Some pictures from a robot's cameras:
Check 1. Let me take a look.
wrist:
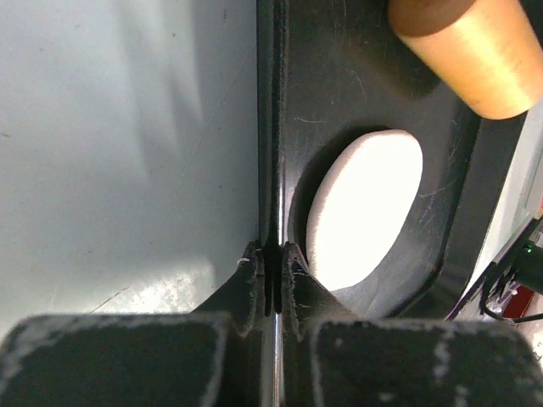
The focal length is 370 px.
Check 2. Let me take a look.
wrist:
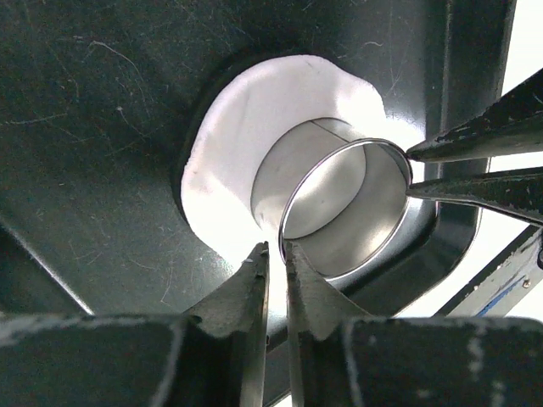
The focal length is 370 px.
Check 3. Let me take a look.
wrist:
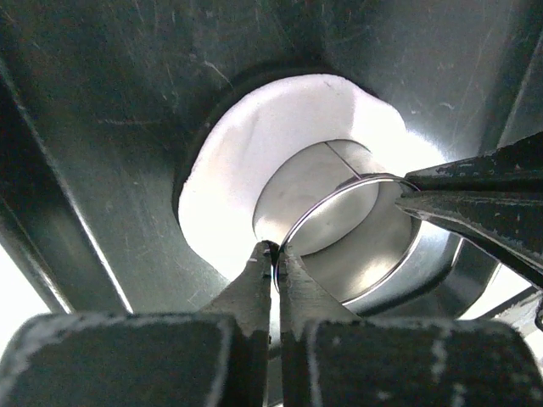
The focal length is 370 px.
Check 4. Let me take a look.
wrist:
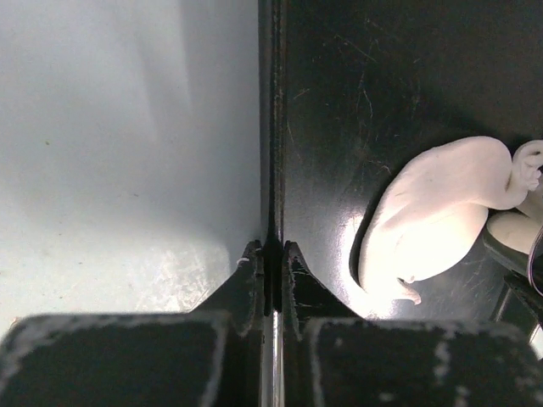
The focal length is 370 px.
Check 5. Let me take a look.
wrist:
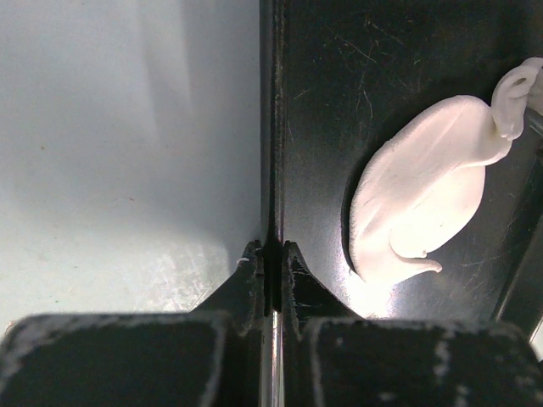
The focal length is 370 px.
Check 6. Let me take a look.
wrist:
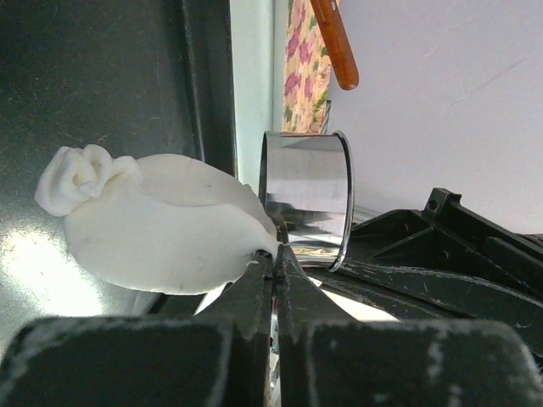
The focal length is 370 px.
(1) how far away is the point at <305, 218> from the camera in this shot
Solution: 156 mm
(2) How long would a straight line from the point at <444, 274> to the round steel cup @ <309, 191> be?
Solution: 80 mm
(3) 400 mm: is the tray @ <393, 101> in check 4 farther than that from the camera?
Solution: no
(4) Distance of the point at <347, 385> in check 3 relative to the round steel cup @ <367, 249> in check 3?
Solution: 146 mm
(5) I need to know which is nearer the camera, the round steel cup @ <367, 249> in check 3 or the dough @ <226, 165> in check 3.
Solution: the dough
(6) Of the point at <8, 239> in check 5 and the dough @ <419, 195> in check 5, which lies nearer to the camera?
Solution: the point at <8, 239> in check 5
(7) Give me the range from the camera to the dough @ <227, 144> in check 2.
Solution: 146 mm
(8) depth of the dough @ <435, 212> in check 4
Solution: 181 mm
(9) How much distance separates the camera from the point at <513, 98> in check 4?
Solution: 177 mm
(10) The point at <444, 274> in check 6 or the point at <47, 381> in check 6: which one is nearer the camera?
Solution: the point at <47, 381> in check 6
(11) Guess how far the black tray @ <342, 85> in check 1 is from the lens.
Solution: 150 mm
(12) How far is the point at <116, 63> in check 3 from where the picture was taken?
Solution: 108 mm
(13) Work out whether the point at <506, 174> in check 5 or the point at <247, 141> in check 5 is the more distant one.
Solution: the point at <506, 174> in check 5
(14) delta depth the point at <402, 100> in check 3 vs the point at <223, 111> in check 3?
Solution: 27 mm
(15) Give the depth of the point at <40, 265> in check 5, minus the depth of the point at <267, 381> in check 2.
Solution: -110 mm
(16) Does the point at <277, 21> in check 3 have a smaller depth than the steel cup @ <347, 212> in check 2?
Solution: yes
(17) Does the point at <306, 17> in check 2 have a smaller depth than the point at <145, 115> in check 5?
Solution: no
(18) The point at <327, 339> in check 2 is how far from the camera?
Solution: 43 mm
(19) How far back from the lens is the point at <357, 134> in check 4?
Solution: 147 mm
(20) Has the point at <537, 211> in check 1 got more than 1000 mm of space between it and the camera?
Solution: no
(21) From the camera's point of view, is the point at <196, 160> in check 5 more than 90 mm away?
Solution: yes
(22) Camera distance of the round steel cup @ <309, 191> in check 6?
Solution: 155 mm
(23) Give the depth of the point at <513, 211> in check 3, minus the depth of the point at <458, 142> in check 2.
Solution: -42 mm
